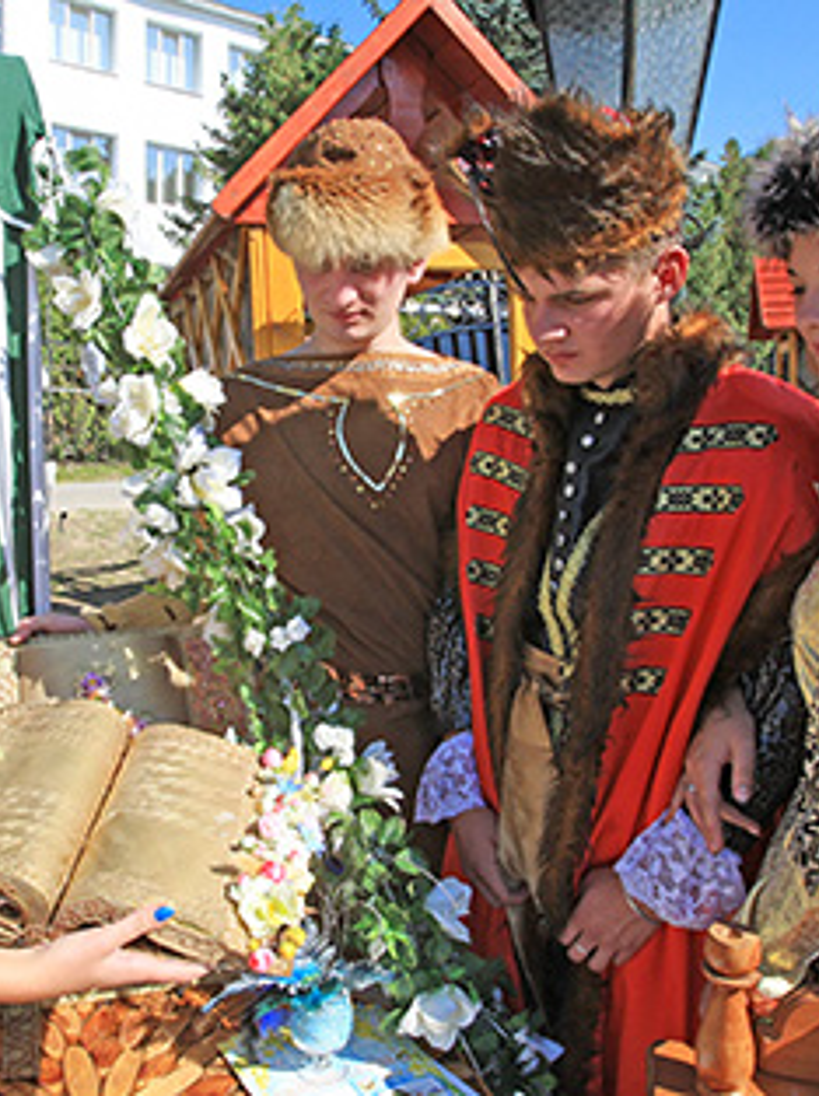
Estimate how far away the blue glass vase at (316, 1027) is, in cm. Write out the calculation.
Opposite edges: (320, 987), (320, 1070)
Real size ≈ 11.9 cm
Size in pixels = 1070 - 987 = 83 px
Focal length ≈ 1050 px
Distance = focal length * real size / size in pixels = 1050 * 11.9 / 83 = 150.5 cm
